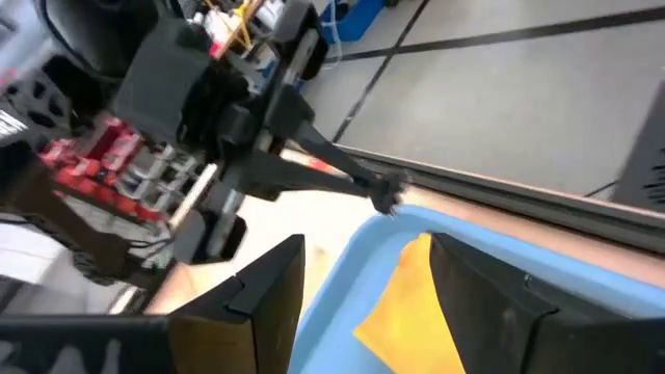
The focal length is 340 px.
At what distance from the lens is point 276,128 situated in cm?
20.8

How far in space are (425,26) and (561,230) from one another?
214.4 cm

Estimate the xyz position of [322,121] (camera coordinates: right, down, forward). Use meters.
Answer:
(-0.078, -0.471, 2.313)

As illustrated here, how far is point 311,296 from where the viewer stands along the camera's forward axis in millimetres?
387

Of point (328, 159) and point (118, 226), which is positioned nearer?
point (328, 159)

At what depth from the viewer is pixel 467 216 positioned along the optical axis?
1.004ft

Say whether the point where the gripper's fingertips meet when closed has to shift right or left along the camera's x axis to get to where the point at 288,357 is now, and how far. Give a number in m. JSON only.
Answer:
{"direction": "left", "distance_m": 0.022}

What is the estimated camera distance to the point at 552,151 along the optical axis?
1141mm

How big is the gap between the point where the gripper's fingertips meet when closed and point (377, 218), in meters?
0.241

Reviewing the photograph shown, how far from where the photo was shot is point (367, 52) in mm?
2404

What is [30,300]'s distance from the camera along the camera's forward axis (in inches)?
169.68

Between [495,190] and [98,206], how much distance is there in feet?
8.867

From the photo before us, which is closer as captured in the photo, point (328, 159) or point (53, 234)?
point (328, 159)

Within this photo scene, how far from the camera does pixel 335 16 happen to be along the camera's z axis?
266.5cm

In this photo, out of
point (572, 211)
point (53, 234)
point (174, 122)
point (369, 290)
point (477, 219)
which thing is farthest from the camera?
point (53, 234)

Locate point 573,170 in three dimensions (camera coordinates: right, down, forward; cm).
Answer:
(76.9, -5.9, 106.5)

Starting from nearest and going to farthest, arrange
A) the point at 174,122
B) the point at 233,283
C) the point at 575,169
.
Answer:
the point at 233,283 < the point at 174,122 < the point at 575,169

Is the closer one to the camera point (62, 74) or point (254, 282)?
point (254, 282)

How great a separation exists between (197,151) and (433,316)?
213 millimetres

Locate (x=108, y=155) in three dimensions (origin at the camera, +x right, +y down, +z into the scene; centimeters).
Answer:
(-136.1, -20.5, 200.0)

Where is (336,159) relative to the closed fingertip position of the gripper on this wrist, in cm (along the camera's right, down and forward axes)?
(-0.9, -3.7, 10.1)

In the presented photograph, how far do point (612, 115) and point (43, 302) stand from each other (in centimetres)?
563.4

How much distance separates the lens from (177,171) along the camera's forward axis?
6.982 feet

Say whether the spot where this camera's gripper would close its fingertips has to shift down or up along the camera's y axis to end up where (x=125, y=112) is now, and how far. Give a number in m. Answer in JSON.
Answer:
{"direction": "up", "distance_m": 0.055}

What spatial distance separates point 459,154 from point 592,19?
72.6 centimetres

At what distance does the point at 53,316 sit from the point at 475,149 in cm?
145.9

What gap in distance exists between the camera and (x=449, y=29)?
1.897m
